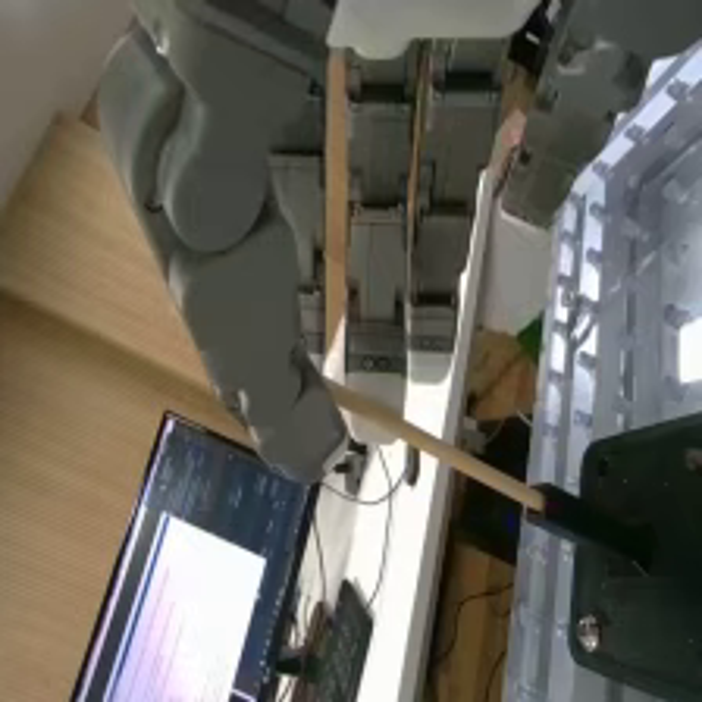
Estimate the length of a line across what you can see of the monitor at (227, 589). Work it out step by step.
Actual span ≈ 32.5 cm
Edge pixels: (120, 556), (291, 610)
Apparent span = √((291 − 120)² + (610 − 556)²) = 179 px
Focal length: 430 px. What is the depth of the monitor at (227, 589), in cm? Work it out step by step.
Depth = focal length × actual span / apparent span = 430 × 32.5 / 179 = 78.1 cm
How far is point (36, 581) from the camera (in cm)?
224.2
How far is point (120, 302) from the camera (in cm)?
232.4
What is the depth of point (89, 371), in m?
2.394
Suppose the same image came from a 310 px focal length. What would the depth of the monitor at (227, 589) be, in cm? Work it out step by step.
Depth = focal length × actual span / apparent span = 310 × 32.5 / 179 = 56.3 cm
